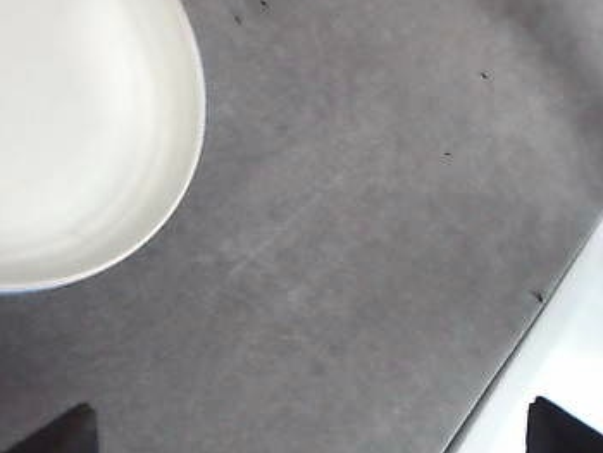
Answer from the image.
Query: depth from camera for the surface at x=576, y=360
Result: 475 mm
Query: Which lies at the greater depth: the surface at x=541, y=429 or the surface at x=109, y=384?
Result: The surface at x=109, y=384
Query: Which of the surface at x=584, y=452 and the surface at x=154, y=30 is at the front, depth-wise?
Result: The surface at x=584, y=452
Query: what is distance of the surface at x=600, y=421 to the camera
Result: 464 mm
Query: Give me the range from the camera to the surface at x=295, y=428.
Result: 381 mm
Query: What's the as-the-crow-flies distance from the surface at x=154, y=30 to the surface at x=295, y=428?
Result: 200 mm
